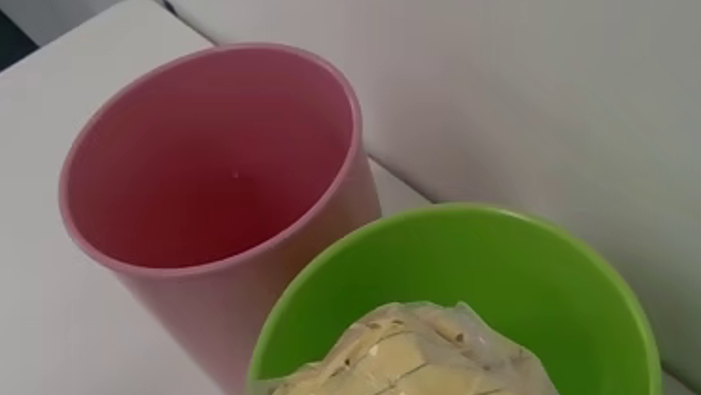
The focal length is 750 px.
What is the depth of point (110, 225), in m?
0.42
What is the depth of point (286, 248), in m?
0.35
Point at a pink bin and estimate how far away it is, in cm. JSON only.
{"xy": [206, 191], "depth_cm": 49.4}
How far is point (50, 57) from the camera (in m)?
0.83
